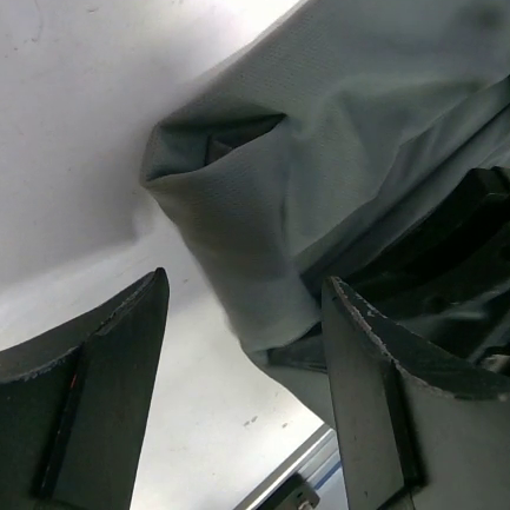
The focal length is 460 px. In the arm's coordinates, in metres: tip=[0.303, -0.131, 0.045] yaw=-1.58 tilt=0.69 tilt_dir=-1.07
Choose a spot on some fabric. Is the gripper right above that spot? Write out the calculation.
Fabric: pixel (346, 124)
Going straight down, the gripper lands at: (202, 246)
Error right in the image ≈ 0.072 m
Error up in the image ≈ 0.031 m
Image right, in the arm's axes = (cos(yaw), sin(yaw)) = (cos(-1.58), sin(-1.58)) = (-0.009, -1.000)
Image up, in the arm's axes = (-sin(yaw), cos(yaw)) = (1.000, -0.009)
Move = error right × image right + error up × image up = 0.072 × (-0.009, -1.000) + 0.031 × (1.000, -0.009) = (0.030, -0.072) m
New position = tip + move = (0.303, -0.131) + (0.030, -0.072) = (0.333, -0.203) m
Distance to move = √(0.030² + (-0.072)²) = 0.078 m
Lined up (within 0.02 m)? 0.078 ≥ 0.02, so no
